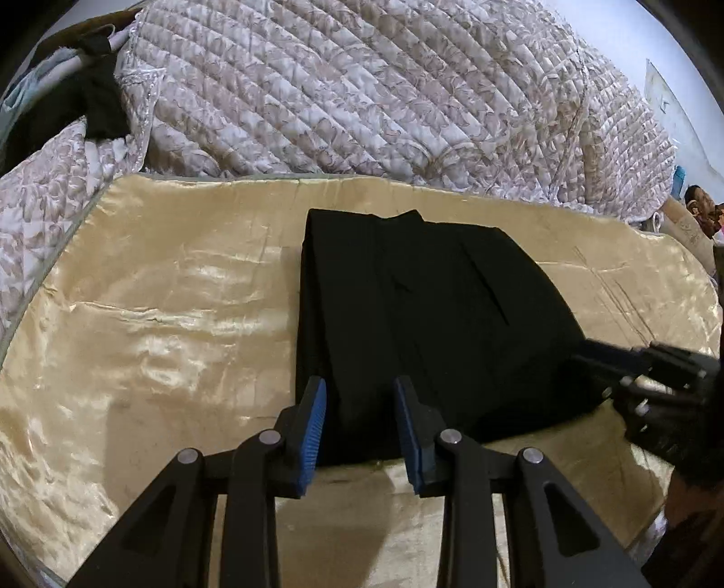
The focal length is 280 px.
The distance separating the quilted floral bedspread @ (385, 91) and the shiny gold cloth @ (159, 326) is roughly 42 centimetres.
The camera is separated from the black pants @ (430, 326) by 16 centimetres.
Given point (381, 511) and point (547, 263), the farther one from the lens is point (547, 263).
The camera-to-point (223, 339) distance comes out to 18 centimetres.
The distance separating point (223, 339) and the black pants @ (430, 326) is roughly 14 centimetres.
